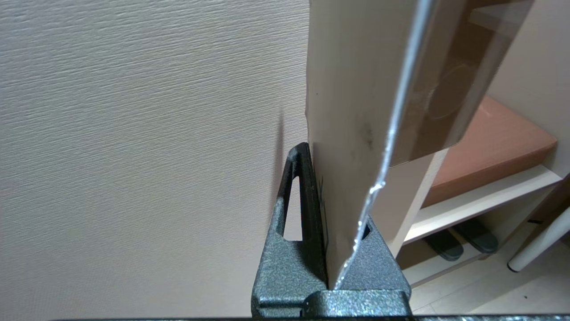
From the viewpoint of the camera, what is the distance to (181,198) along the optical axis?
0.557 ft

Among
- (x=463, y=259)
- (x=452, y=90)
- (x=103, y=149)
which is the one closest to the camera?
(x=103, y=149)

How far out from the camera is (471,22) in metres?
0.147

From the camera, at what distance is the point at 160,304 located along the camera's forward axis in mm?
234

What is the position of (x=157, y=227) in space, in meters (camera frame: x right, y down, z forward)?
(-0.078, 0.039, 0.177)

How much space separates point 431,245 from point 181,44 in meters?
1.076

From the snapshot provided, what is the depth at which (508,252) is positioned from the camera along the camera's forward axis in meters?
1.051

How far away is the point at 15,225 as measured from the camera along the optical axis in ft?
0.453

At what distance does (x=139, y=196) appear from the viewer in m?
0.157

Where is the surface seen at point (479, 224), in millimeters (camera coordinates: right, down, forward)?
(687, 214, 1017)

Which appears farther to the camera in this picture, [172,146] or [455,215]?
[455,215]

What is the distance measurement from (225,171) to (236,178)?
1.0 centimetres

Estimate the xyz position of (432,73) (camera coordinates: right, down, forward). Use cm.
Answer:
(8.1, -5.0, 15.8)

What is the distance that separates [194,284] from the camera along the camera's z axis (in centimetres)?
23.5

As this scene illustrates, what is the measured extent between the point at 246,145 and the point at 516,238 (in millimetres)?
1315

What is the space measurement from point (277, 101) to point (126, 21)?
7.5 cm

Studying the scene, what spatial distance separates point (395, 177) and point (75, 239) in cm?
23.4

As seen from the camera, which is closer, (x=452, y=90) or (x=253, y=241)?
(x=452, y=90)

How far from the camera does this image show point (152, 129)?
136 mm

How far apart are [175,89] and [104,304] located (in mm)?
172

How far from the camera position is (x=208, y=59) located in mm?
126

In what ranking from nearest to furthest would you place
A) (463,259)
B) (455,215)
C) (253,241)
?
1. (253,241)
2. (455,215)
3. (463,259)

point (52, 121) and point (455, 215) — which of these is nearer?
point (52, 121)
